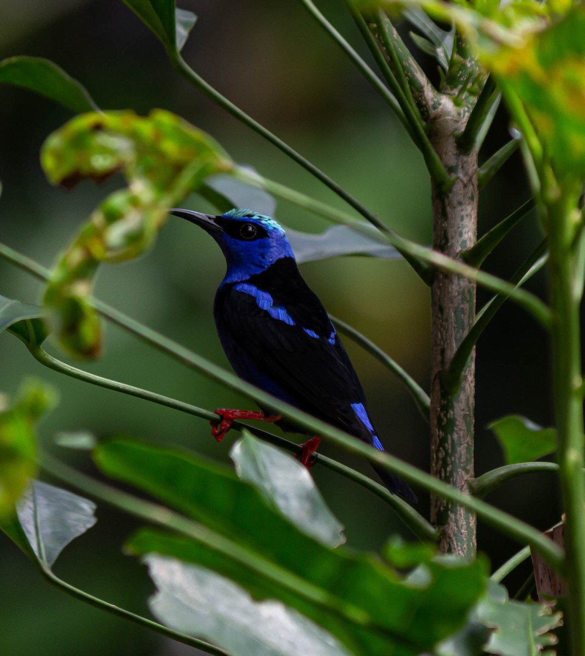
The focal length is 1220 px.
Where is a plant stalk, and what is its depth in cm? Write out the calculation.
Location: (453, 332)
Edges: (447, 99), (456, 555)
Span in pixels = sqrt((456 - 447)^2 + (555 - 99)^2) = 456 px
Physical span ≈ 16.1 cm
Distance from the camera = focal length * physical span / span in pixels = 1220 * 16.1 / 456 = 43.1 cm
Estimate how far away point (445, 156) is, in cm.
43.9
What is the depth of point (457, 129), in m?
0.441
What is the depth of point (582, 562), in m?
0.305
